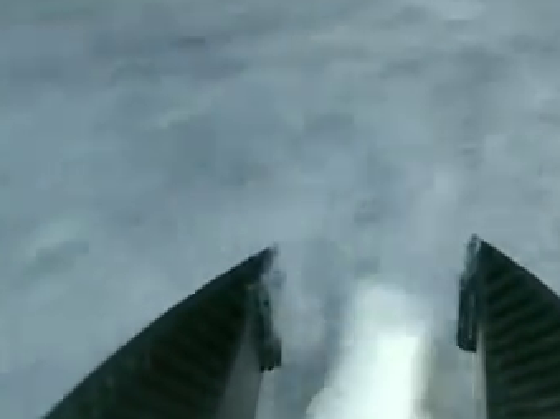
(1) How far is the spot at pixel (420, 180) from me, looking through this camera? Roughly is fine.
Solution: 5 inches
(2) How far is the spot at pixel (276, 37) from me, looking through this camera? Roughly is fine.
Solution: 5 inches
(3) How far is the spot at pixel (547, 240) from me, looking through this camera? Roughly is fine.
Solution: 5 inches
